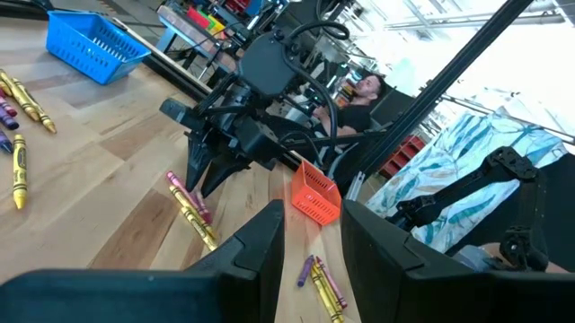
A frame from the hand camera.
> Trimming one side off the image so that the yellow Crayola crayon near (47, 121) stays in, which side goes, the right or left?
right
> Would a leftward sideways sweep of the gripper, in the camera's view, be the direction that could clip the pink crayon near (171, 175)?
yes
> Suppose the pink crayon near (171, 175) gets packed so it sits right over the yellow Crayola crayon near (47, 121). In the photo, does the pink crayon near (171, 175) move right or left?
left
